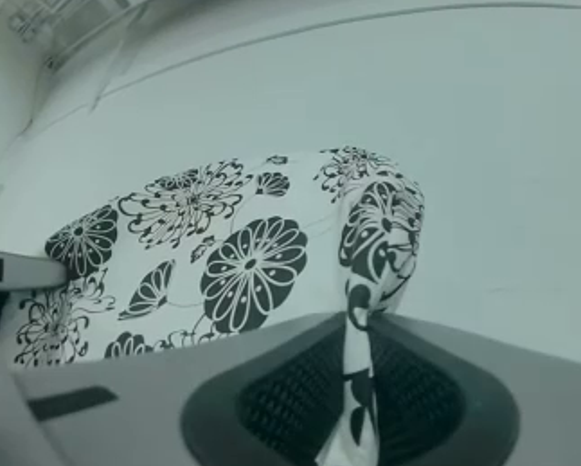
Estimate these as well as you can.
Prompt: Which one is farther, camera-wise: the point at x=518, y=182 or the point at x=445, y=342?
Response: point at x=518, y=182

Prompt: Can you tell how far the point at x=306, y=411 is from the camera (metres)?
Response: 0.084

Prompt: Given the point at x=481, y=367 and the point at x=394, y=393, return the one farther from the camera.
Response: point at x=394, y=393

